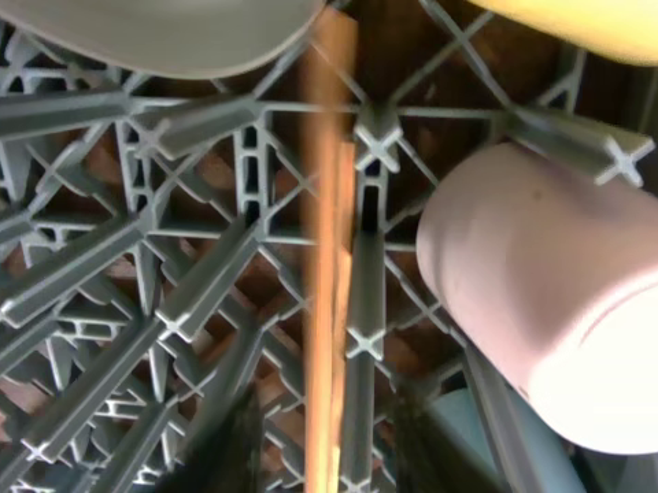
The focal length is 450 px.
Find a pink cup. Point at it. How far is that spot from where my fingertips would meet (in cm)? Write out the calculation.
Where the fingertips would meet: at (326, 405), depth: about 9.5 cm
Pink cup: at (599, 295), depth: about 9.2 cm
Ahead = object depth - fingertip depth = 9.2 - 9.5 = -0.3 cm
Right of the fingertips: about 5.7 cm
Down from the fingertips: about -2.4 cm
Total distance = sqrt(ahead^2 + right^2 + down^2) = sqrt((-0.3)^2 + 5.7^2 + (-2.4)^2) = 6.2 cm
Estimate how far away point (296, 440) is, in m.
0.237
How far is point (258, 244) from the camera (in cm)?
19.3
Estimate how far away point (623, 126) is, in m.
0.170
